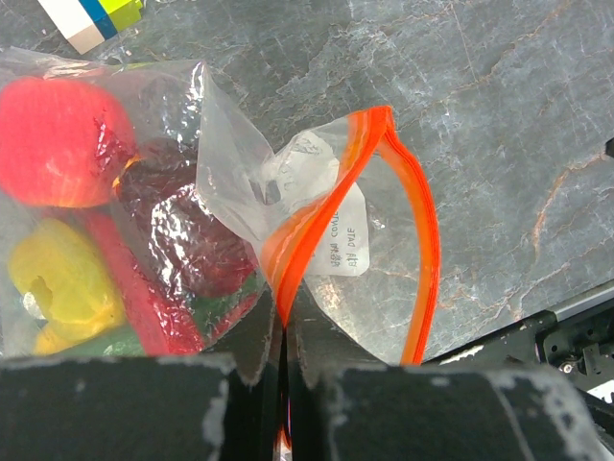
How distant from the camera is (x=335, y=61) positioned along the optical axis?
1.029 feet

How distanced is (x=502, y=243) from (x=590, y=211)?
9.5cm

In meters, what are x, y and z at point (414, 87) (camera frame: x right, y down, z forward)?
(0.085, -0.113, 0.331)

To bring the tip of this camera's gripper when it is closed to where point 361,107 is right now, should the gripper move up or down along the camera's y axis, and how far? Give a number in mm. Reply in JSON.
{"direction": "up", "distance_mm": 114}

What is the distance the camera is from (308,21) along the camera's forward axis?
30.6 centimetres

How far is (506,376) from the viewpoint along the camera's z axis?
0.034 metres

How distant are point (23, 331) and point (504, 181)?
389 mm

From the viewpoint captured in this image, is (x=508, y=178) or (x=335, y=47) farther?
(x=508, y=178)

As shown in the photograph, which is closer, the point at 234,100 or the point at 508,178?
the point at 234,100

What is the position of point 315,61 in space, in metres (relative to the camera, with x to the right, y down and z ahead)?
(0.006, -0.126, 0.310)

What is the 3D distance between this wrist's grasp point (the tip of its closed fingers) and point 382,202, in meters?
0.201

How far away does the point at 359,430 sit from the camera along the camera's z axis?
31 mm

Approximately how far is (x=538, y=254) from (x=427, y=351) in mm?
133

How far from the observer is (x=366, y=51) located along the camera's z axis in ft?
1.046

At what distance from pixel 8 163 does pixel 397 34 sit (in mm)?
279

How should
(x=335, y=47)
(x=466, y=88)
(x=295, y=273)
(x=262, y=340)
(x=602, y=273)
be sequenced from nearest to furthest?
(x=262, y=340)
(x=295, y=273)
(x=335, y=47)
(x=466, y=88)
(x=602, y=273)

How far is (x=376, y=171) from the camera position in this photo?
0.329m

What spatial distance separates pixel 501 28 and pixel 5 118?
14.20 inches

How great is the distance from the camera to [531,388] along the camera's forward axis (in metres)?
0.033

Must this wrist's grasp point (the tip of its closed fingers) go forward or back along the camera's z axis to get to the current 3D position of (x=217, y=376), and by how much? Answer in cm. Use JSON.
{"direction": "back", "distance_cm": 11.4}

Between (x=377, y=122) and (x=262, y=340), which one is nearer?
(x=262, y=340)

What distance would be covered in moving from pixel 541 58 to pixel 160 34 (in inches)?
12.18

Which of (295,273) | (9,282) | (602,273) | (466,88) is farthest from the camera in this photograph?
(602,273)

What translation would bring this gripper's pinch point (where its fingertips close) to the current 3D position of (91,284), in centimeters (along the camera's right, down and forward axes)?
(-11.5, 1.2, 8.2)

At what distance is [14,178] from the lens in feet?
0.681

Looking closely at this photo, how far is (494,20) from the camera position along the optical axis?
343 mm

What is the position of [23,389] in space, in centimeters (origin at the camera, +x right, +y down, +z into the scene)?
(-2.2, 1.2, 3.1)
